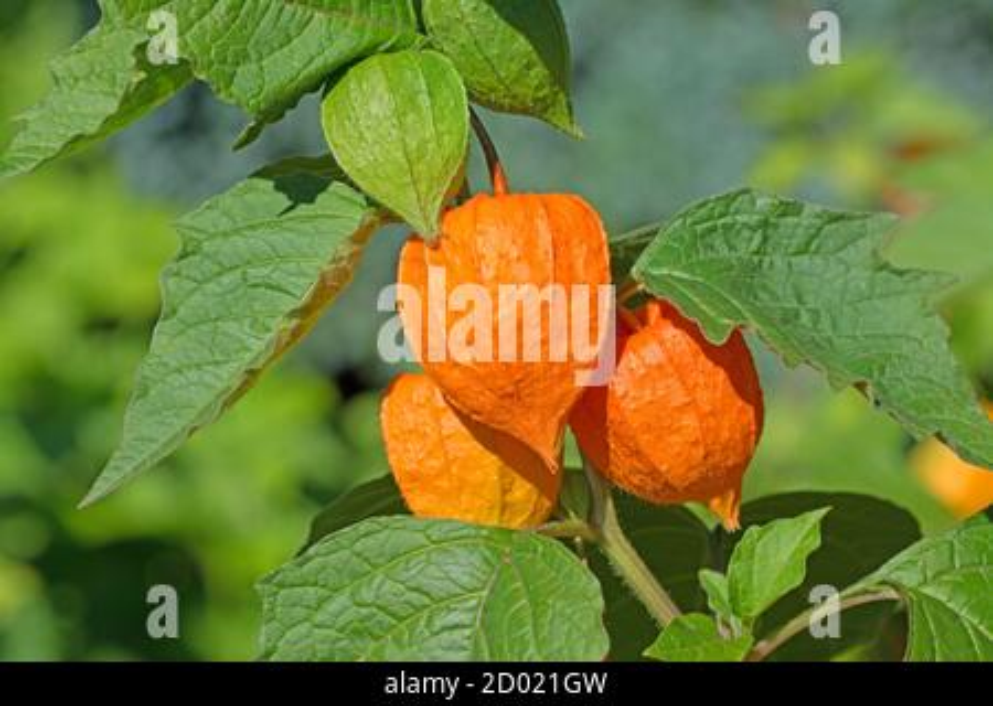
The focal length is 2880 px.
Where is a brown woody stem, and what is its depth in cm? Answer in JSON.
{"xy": [490, 155], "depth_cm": 58.6}
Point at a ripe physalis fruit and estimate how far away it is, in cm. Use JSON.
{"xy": [499, 318], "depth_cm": 54.7}
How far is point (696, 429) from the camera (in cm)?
57.1
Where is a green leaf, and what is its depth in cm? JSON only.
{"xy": [433, 596], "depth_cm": 57.4}
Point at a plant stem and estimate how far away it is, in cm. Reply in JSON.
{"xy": [625, 552], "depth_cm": 60.8}
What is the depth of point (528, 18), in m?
0.569
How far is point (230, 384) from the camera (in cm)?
55.4
